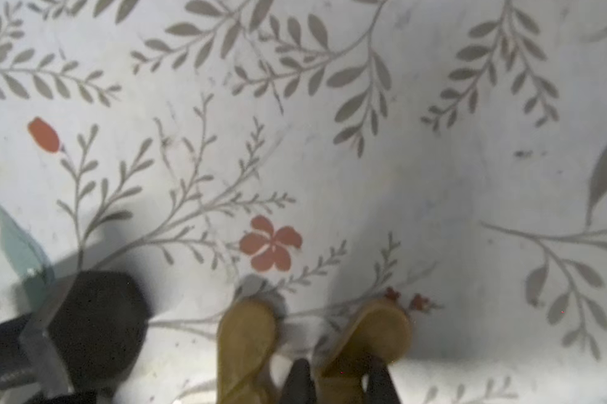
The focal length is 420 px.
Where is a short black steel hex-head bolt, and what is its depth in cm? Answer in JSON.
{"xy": [68, 346], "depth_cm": 8.9}
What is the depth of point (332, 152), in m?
0.098
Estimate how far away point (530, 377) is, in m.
0.099
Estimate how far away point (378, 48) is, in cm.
9.3
